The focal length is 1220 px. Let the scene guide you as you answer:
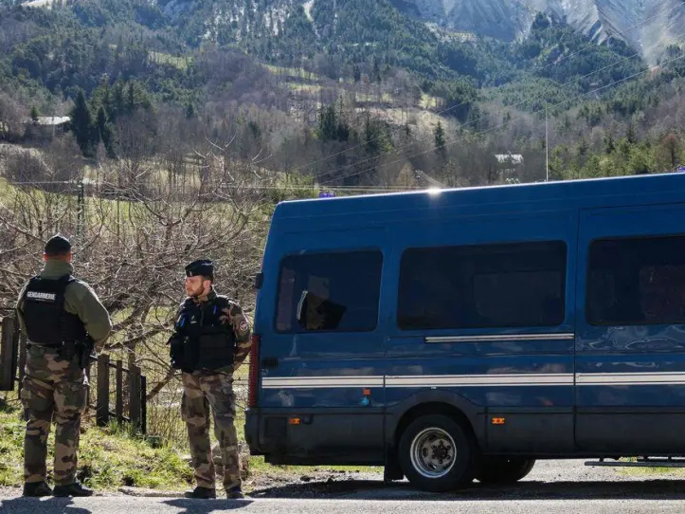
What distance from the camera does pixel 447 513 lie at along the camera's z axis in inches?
338

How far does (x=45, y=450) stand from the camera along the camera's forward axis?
1036cm

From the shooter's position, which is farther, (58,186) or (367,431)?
(58,186)

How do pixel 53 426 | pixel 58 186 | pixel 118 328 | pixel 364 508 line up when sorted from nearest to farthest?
1. pixel 364 508
2. pixel 53 426
3. pixel 118 328
4. pixel 58 186

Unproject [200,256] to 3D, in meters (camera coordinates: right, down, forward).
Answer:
(-2.54, -0.01, 22.71)

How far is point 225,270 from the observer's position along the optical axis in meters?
24.4

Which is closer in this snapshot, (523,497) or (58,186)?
(523,497)

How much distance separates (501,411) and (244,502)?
258 centimetres

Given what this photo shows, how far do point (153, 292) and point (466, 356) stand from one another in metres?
11.7

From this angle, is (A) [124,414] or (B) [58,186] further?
(B) [58,186]

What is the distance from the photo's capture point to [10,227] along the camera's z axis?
882 inches

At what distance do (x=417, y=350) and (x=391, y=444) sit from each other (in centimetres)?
91

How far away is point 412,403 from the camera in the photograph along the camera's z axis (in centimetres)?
1141

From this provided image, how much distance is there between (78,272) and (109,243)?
125cm

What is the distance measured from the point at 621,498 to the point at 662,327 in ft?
5.09

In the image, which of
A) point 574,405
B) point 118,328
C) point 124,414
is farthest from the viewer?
point 118,328

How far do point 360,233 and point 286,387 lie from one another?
1661 mm

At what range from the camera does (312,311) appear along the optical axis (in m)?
12.2

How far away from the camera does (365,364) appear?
11759 millimetres

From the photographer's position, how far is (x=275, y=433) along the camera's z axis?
1214cm

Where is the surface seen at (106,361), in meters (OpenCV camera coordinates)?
(-2.86, 1.28, 15.56)

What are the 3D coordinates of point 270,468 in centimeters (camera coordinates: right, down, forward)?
(-83, 249, 1468)

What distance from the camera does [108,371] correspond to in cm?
1545
